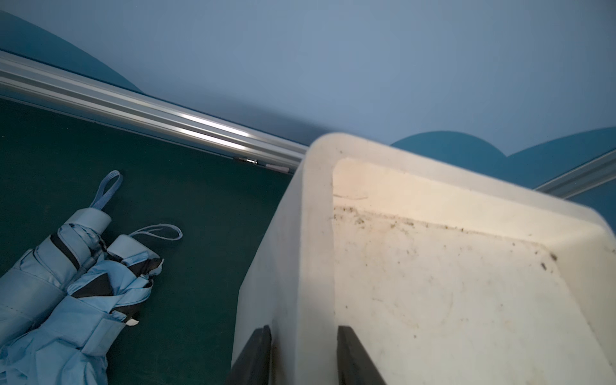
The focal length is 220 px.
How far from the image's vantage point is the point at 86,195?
0.302 metres

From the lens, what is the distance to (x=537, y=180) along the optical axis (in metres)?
0.462

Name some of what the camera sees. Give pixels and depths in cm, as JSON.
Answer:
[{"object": "rail", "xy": [213, 133], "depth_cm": 34.1}]

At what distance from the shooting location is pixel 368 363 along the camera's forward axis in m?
0.070

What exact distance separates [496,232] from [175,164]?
0.436 m

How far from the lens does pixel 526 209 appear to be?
0.163 metres

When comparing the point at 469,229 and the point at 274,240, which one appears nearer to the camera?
the point at 274,240

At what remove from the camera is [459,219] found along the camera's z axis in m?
0.173

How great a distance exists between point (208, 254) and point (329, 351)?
28.1cm

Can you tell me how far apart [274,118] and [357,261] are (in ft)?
0.966

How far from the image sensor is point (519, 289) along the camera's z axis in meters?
0.182

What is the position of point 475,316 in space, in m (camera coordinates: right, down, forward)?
(0.126, 0.073, 0.157)

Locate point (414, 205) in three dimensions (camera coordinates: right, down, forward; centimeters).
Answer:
(8.1, -0.3, 15.7)

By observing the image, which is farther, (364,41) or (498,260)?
(364,41)

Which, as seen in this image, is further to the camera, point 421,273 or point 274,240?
point 421,273

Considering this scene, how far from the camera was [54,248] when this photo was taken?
23.2 centimetres

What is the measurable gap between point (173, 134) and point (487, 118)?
0.500m

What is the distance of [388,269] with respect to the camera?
151mm
